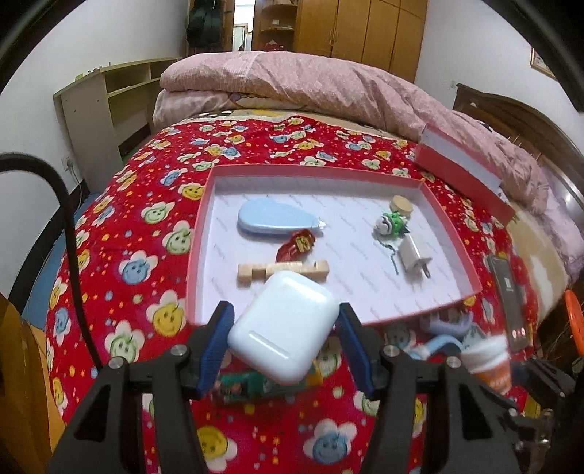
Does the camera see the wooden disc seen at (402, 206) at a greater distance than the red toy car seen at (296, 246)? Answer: yes
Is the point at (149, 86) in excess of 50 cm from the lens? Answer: yes
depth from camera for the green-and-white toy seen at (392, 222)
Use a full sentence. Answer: The distance between the lens and the green-and-white toy seen at (392, 222) is 22.0 cm.
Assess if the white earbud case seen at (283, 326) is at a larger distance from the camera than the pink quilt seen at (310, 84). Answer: no
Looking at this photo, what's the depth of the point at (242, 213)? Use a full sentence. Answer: The point at (242, 213) has a depth from the camera of 21.1 cm.
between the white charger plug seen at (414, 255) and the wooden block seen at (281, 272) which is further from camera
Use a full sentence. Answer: Of the white charger plug seen at (414, 255) and the wooden block seen at (281, 272), the more remote from the camera is the white charger plug.
